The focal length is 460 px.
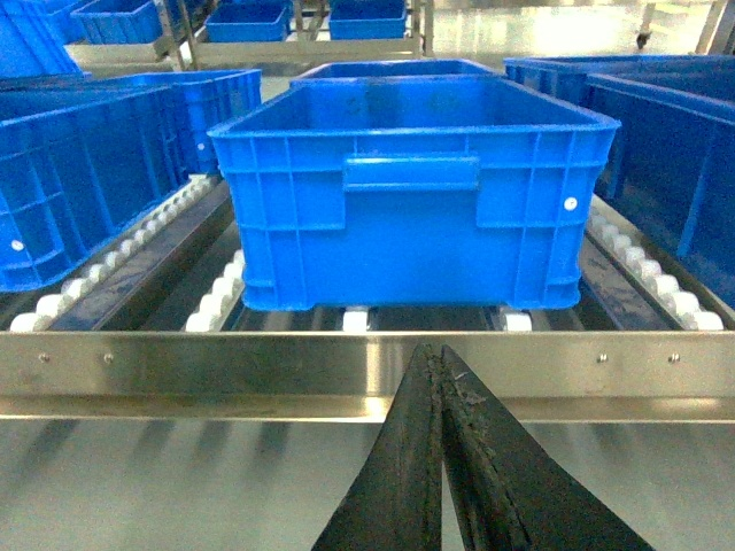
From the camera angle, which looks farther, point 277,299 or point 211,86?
point 211,86

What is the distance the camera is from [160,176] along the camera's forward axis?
732 mm

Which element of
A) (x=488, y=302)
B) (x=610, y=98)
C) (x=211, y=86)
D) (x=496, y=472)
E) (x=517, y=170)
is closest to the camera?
(x=496, y=472)

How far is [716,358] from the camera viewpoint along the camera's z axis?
0.369m

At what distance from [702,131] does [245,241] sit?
45.3 cm

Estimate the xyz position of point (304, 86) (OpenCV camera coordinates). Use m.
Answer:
(-0.110, -0.308, 0.711)

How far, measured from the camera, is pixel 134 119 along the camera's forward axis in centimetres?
65.6

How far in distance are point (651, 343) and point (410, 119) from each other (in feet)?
1.741

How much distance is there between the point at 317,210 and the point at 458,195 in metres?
0.116

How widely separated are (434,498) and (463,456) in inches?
0.47

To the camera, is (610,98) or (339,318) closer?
(339,318)

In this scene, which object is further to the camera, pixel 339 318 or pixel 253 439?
pixel 253 439

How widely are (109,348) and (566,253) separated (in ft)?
1.299

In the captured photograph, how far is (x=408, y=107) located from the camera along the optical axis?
29.35 inches

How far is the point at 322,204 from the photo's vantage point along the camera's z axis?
37.9cm

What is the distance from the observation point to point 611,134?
13.58 inches

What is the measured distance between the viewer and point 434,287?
0.419m

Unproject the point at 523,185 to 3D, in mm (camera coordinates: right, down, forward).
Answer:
(117, -79, 366)

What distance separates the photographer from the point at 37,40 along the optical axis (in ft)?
3.470

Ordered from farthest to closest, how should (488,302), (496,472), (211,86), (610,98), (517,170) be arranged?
(211,86)
(610,98)
(488,302)
(517,170)
(496,472)

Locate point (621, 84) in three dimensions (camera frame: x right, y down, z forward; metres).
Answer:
(0.327, -0.268, 0.609)

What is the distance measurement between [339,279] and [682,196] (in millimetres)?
385

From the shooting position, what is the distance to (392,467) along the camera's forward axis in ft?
0.217
